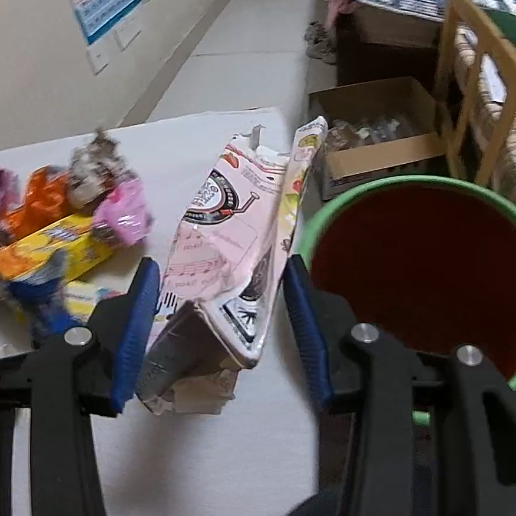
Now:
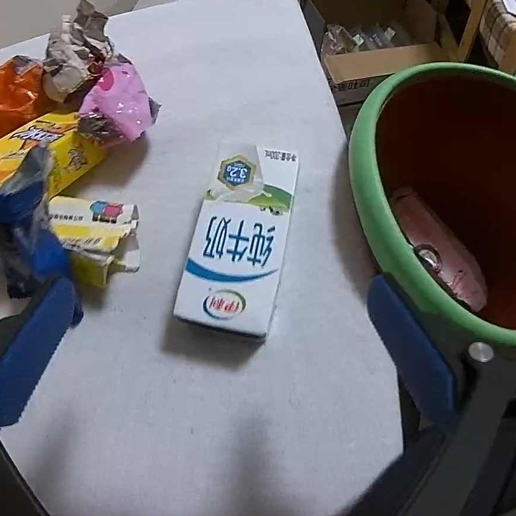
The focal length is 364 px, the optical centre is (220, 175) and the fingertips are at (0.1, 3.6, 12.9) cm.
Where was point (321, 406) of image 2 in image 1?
[256, 455]
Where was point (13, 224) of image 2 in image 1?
[40, 302]
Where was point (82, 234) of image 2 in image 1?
[89, 311]
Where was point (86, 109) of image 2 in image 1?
[97, 219]
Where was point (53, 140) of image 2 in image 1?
[73, 240]
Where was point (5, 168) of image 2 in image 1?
[36, 258]
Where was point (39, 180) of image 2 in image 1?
[58, 278]
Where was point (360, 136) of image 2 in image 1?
[301, 249]
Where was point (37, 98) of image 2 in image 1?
[63, 201]
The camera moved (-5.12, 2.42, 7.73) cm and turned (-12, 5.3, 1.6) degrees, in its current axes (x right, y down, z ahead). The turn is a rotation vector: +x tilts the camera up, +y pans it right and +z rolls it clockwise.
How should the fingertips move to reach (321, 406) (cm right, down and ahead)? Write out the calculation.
Same point in image 1: (256, 455)
Lens distortion: too large to triangulate
Estimated depth: about 17.0 cm
Right of the camera: about 5.7 cm
Down from the camera: about 13.1 cm
Offset = (right, down, depth) - fingertips = (5.7, 13.1, 17.0) - (0.1, 3.6, 12.9) = (5.6, 9.5, 4.1) cm
Between the fingers? no
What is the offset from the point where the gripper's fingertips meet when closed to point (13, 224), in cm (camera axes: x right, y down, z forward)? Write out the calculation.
Same point in image 1: (40, 302)
Lens distortion: too large to triangulate
Estimated depth: about 13.9 cm
Right of the camera: about -9.0 cm
Down from the camera: about 2.1 cm
Offset = (right, down, depth) - fingertips = (-9.0, 2.1, 13.9) - (0.1, 3.6, 12.9) = (-9.1, -1.5, 1.0) cm
Between the fingers? no
